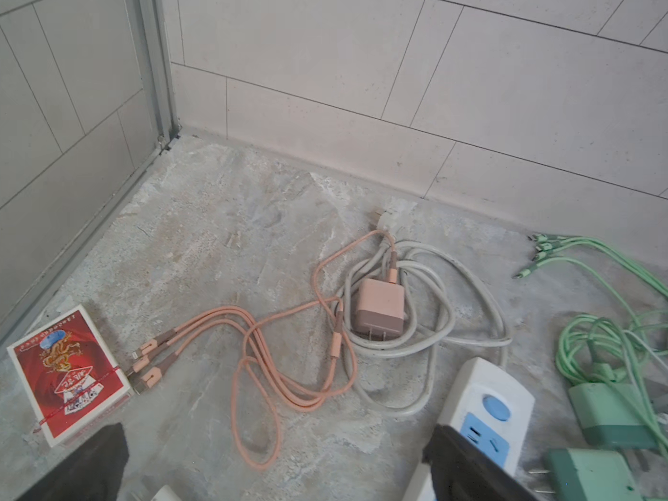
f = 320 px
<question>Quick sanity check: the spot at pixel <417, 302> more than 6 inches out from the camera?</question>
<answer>Yes.</answer>
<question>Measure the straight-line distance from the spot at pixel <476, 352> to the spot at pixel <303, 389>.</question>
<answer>~6.9 inches.</answer>
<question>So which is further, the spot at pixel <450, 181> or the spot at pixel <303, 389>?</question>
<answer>The spot at pixel <450, 181>.</answer>
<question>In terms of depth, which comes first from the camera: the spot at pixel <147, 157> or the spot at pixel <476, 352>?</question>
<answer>The spot at pixel <476, 352>.</answer>
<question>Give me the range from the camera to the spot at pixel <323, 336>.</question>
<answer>~11.9 inches.</answer>
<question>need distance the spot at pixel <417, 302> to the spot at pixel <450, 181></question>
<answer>~7.8 inches.</answer>
